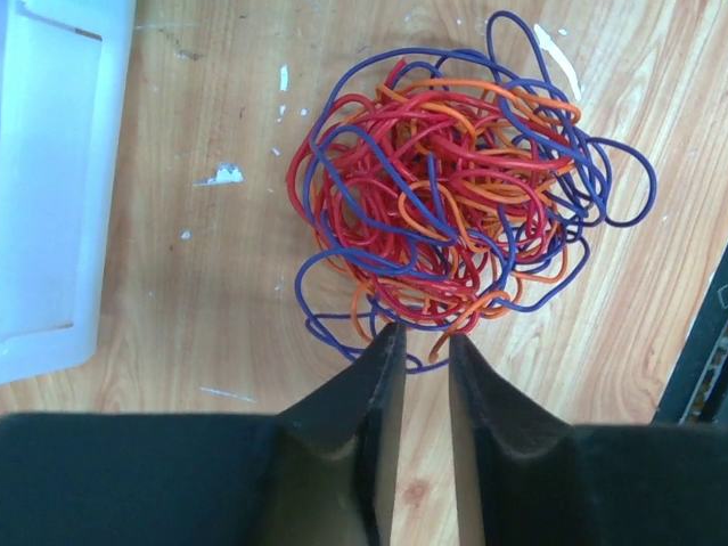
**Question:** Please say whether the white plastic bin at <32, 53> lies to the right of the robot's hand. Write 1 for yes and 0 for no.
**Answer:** 0

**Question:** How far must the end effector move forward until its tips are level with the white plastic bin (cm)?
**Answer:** approx. 4.3 cm

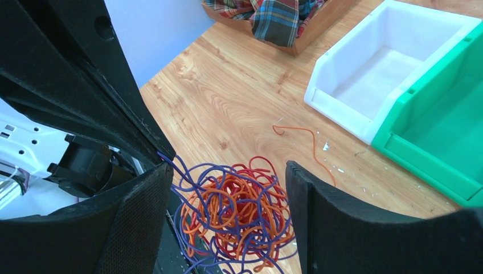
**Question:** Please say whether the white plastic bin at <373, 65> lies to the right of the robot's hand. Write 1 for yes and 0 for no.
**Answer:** 1

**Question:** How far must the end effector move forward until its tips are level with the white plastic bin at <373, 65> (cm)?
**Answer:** approx. 26.4 cm

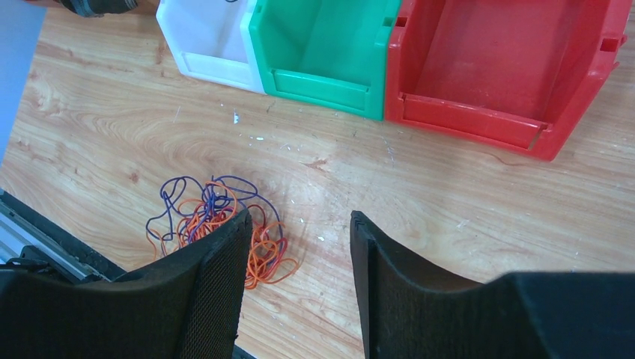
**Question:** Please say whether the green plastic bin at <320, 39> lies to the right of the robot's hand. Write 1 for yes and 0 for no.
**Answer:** 1

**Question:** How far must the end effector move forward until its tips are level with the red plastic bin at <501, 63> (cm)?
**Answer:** approx. 15.5 cm

